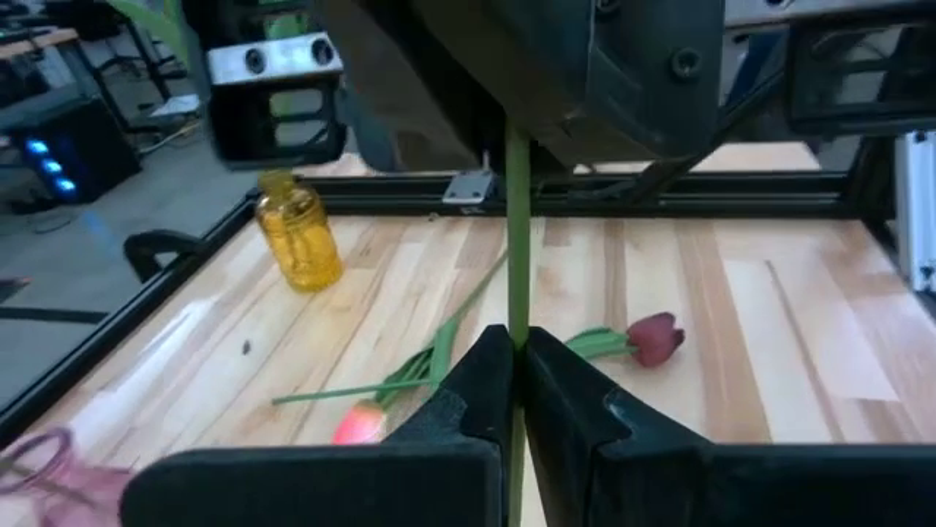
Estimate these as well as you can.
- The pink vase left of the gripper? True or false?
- True
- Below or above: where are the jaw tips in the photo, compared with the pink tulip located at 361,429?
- Above
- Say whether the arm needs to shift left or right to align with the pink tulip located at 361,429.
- Left
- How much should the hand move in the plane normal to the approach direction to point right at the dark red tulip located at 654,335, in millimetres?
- 127mm right, 116mm down
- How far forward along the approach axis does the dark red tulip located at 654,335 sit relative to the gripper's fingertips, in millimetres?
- 224mm
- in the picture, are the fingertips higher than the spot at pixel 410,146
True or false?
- False
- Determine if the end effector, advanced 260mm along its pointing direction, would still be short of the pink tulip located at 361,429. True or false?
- False
